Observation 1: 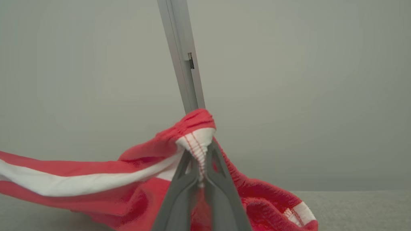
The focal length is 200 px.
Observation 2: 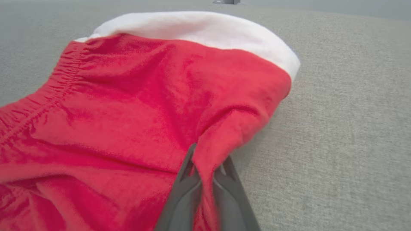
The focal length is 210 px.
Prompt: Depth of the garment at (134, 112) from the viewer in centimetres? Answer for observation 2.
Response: 13 centimeters

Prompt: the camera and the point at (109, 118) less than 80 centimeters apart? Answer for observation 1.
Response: yes

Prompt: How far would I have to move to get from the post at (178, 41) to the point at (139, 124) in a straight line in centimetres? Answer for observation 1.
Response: 27 centimeters

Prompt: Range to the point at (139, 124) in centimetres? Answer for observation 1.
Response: 59 centimeters

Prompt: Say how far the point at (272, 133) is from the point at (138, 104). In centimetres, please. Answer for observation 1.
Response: 37 centimeters

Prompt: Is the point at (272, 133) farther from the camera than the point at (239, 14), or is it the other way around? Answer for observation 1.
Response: the point at (272, 133)

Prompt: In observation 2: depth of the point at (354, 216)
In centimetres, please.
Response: 11 centimeters

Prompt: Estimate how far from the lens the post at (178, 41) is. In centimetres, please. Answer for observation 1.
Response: 45 centimeters

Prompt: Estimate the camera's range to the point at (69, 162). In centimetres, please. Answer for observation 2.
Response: 12 centimeters

